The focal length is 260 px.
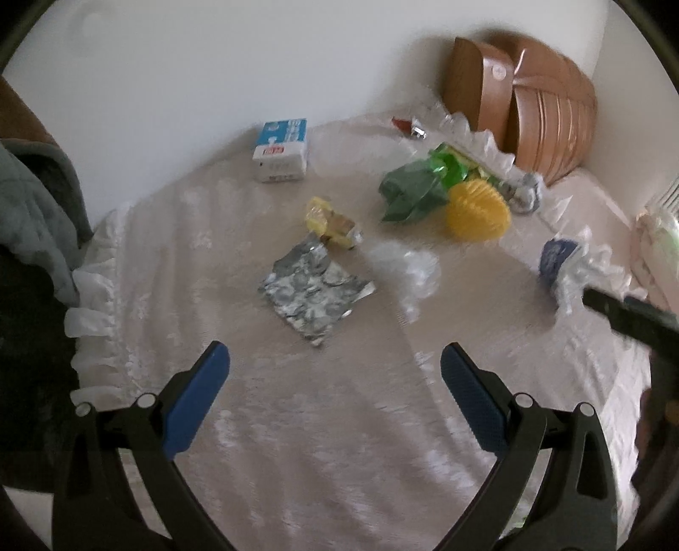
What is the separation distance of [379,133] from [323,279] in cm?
28.6

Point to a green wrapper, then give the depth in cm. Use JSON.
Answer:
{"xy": [411, 190], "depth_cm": 24.3}

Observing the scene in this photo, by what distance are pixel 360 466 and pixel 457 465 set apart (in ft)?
0.260

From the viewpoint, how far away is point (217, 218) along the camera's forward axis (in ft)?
0.932

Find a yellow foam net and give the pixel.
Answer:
(477,213)

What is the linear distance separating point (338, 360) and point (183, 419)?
150 millimetres

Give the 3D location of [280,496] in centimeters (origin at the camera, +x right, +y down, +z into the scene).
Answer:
(-4.2, 16.9, 14.5)

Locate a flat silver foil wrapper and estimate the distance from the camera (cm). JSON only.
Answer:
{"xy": [316, 288], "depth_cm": 23.6}

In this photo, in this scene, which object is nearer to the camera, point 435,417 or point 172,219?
point 435,417

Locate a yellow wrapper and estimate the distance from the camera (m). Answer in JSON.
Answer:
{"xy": [331, 223], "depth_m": 0.248}

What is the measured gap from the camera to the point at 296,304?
9.00 inches

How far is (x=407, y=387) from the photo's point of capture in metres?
0.189

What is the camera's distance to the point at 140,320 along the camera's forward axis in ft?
0.717

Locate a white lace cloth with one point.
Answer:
[296, 424]

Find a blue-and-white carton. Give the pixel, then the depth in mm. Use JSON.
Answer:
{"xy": [281, 150], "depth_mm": 287}

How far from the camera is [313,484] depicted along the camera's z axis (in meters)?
0.152

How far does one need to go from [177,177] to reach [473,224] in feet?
1.341

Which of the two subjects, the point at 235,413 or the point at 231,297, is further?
the point at 231,297

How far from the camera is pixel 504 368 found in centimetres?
18.9

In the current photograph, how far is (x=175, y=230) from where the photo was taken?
27.8cm

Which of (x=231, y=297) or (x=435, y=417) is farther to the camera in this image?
(x=231, y=297)

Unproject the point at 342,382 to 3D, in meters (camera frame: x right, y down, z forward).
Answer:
(0.006, 0.083, 0.194)

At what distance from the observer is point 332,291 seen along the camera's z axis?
9.24 inches
